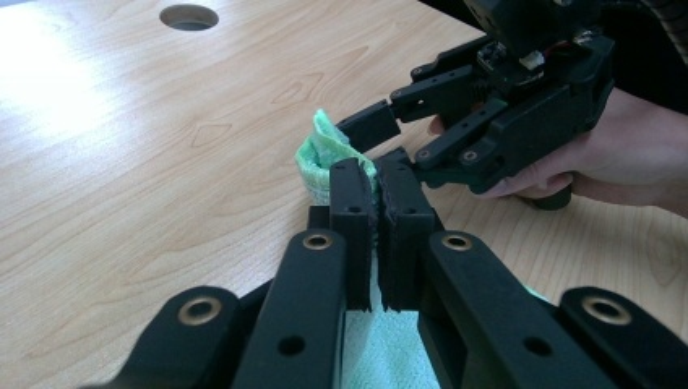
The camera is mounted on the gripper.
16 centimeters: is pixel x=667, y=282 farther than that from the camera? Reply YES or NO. YES
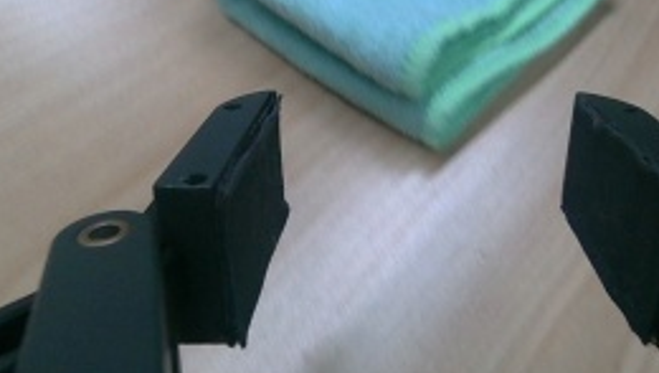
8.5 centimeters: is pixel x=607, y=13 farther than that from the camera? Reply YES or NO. YES
